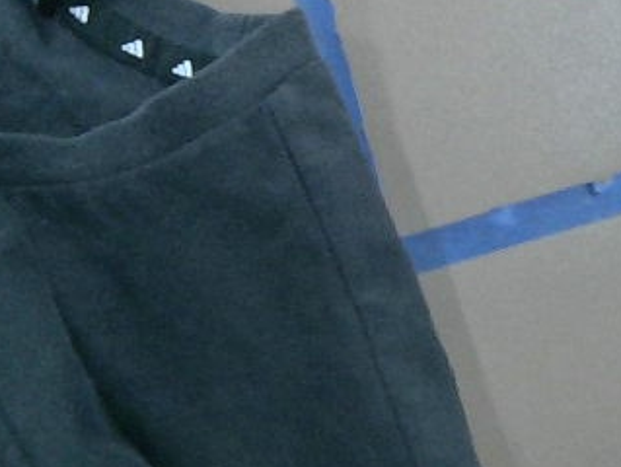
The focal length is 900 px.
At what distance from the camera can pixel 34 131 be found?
24.3 cm

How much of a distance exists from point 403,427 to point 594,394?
4.0 cm

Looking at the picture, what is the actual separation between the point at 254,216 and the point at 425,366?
0.176 ft

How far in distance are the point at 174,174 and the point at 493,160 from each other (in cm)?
7.7

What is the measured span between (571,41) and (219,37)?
9.1cm

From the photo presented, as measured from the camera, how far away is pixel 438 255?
0.21 meters

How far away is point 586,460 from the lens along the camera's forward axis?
0.18 metres

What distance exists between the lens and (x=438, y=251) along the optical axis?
20.6 centimetres

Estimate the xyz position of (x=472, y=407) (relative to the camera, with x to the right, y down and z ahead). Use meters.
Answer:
(0.034, 0.037, 0.190)

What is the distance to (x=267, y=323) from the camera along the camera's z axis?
8.13 inches

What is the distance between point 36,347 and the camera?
21.4cm

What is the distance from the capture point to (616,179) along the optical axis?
20.0 centimetres

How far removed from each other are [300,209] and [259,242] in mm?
12

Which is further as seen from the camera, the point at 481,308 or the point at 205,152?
the point at 205,152

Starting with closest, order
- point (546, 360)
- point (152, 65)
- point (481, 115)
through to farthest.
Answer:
point (546, 360) → point (481, 115) → point (152, 65)

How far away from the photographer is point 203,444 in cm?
20.2

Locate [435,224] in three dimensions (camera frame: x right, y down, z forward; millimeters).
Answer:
(29, -2, 209)

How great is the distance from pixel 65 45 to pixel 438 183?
11.2 centimetres

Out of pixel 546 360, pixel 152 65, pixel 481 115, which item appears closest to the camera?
pixel 546 360

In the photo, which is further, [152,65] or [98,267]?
[152,65]

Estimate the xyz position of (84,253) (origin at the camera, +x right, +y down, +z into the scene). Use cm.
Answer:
(-5.4, 0.5, 22.5)

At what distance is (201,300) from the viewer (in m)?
0.21
